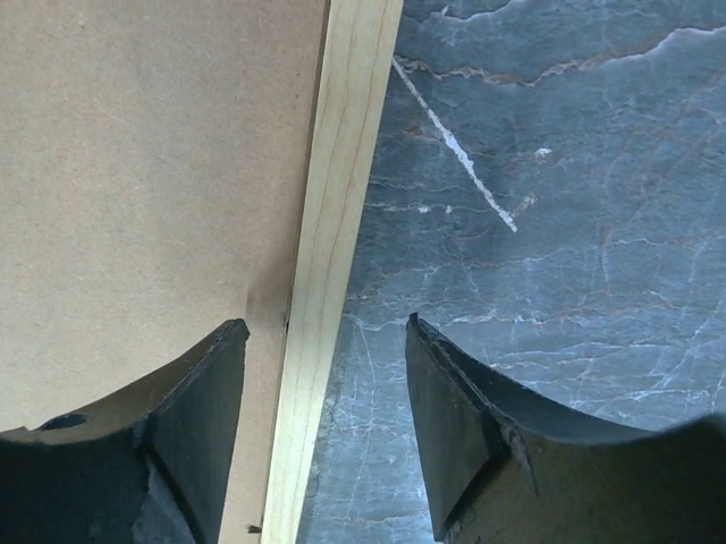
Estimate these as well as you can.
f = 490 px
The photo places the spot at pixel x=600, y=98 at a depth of 0.128m.
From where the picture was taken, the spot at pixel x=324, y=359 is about 0.163m away.
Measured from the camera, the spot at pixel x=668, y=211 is 0.144m away.
